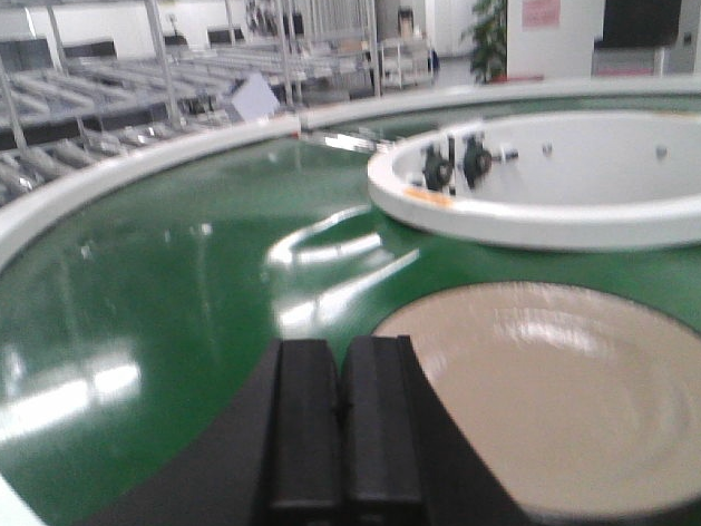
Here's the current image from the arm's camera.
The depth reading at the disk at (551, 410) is 13in.
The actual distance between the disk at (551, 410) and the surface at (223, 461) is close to 12in.
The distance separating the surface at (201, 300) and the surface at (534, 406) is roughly 14in.
